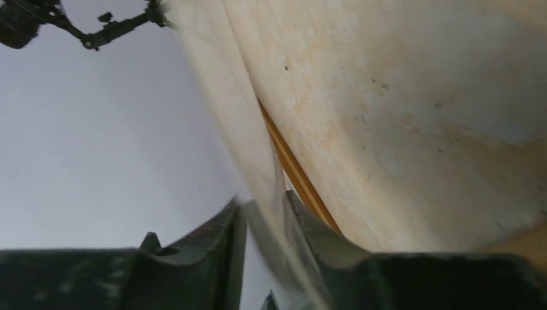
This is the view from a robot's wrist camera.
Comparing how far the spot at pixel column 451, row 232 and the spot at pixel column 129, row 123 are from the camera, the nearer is the spot at pixel column 451, row 232.
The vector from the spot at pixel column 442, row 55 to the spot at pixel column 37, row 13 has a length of 51.4 cm.
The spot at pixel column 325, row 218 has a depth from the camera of 32.0 cm.
